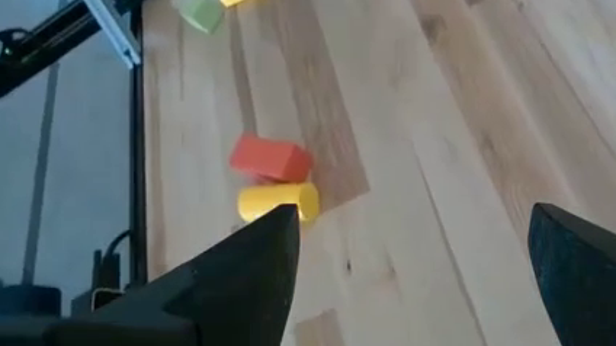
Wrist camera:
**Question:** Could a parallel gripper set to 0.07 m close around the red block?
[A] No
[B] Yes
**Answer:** [B]

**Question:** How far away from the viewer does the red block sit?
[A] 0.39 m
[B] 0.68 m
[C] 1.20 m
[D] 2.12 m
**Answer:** [A]

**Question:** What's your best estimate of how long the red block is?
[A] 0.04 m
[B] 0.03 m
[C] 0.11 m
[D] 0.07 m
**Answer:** [D]

